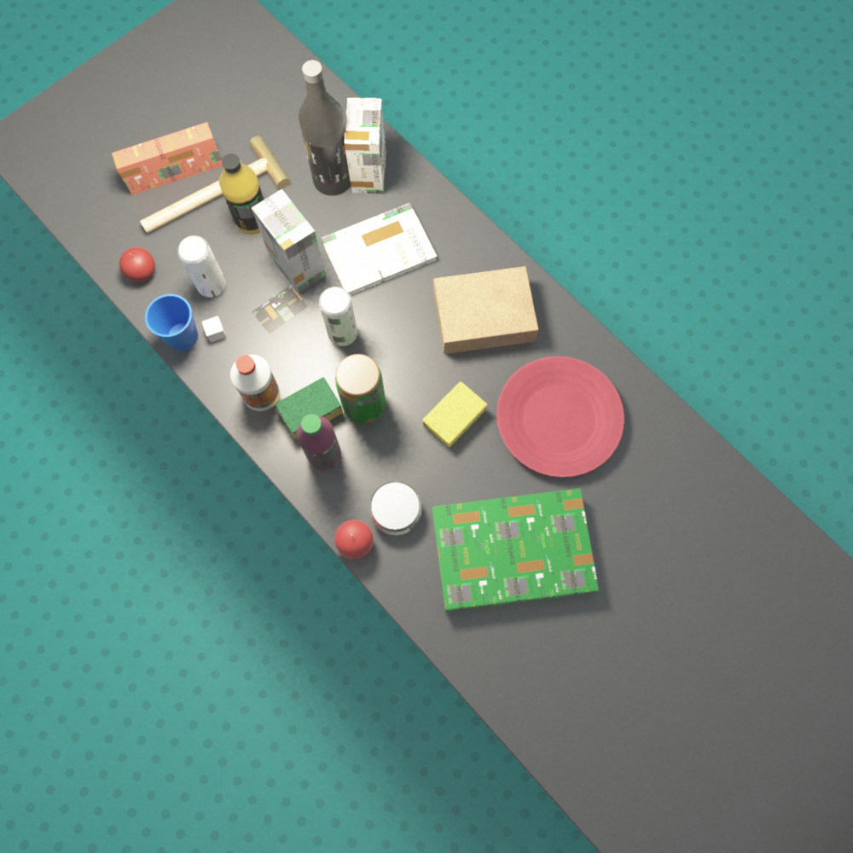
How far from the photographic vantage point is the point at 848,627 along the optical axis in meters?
1.406

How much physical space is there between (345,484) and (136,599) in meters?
0.815

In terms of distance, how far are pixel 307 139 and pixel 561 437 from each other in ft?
2.191

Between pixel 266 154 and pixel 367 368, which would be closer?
pixel 367 368

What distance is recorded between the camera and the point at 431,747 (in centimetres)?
192.3

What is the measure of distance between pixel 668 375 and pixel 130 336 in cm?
134.9

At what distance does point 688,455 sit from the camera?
149.5 centimetres

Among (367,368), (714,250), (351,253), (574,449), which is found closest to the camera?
(367,368)

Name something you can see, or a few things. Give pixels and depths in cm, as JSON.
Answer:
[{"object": "bottle", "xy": [323, 134], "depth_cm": 147.7}, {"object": "cup", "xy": [172, 321], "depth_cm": 155.8}]

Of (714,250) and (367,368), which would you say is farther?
(714,250)

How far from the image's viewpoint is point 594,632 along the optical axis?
1.407 m

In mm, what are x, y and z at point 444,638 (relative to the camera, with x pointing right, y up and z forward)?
(29, -338, 1406)

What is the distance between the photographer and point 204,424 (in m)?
2.152

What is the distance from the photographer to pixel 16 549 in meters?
2.062

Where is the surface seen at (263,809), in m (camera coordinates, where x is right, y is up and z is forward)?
(-0.350, -0.821, 1.887)

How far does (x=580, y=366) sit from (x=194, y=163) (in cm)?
80.5

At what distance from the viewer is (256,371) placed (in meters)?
1.417

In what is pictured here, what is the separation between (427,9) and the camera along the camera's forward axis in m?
2.527
